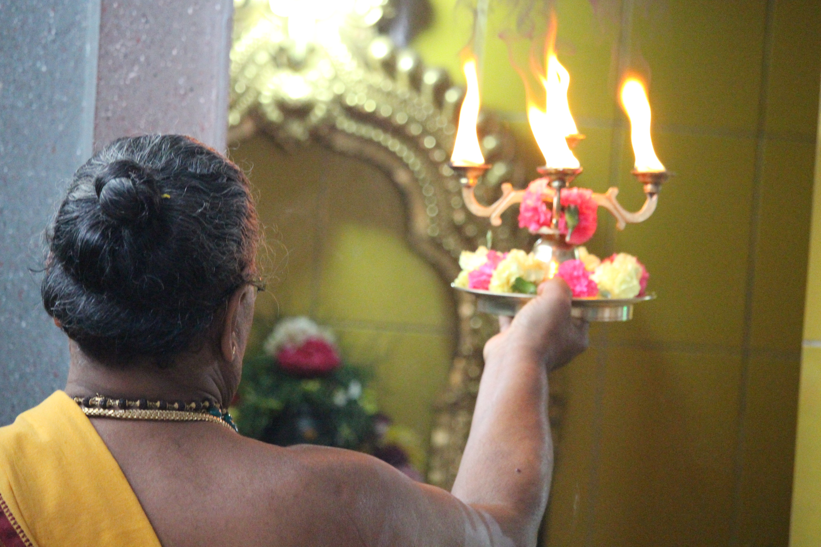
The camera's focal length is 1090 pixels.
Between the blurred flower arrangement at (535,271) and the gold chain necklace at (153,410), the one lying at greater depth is the blurred flower arrangement.
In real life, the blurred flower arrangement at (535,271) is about 0.22 m long.
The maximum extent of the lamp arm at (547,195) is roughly 0.24 m.
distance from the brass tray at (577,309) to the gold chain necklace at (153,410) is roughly 0.54 m
